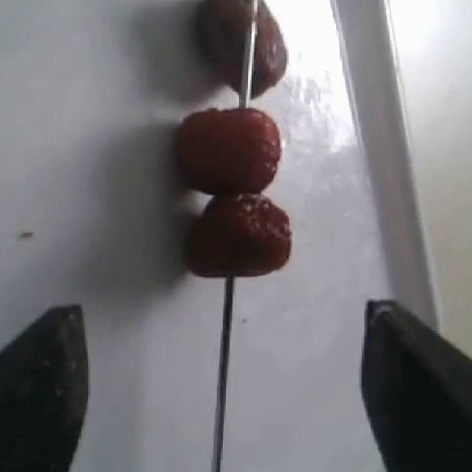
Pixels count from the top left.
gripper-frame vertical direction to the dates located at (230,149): up
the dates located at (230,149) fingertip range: 0.051 meters
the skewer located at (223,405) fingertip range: 0.067 meters
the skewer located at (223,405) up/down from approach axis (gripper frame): down 0.052 meters
